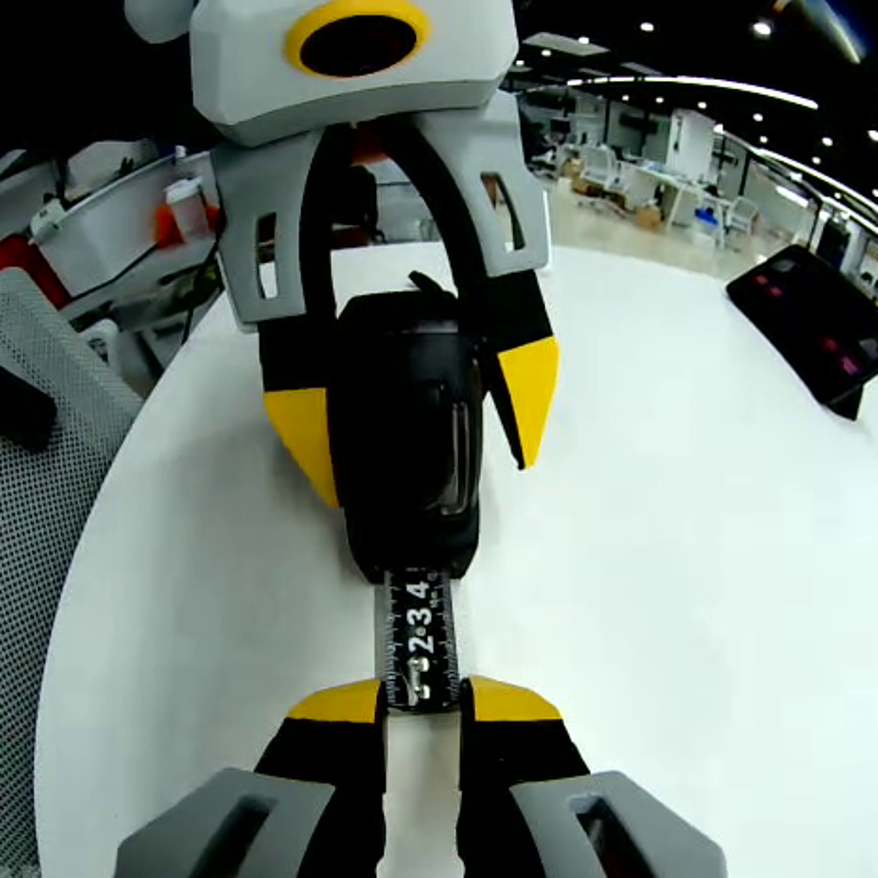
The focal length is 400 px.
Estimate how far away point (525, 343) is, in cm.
11.8
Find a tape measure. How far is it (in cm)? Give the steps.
Location: (422, 651)
Edge pixels: (385, 642), (455, 638)
Apparent size = sqrt((455 - 385)**2 + (642 - 638)**2) = 70 px
Actual size ~ 2.3 cm
Distance = focal length * actual size / apparent size = 400 * 2.3 / 70 = 13.1 cm
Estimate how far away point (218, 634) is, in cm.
13.6
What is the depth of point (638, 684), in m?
0.121
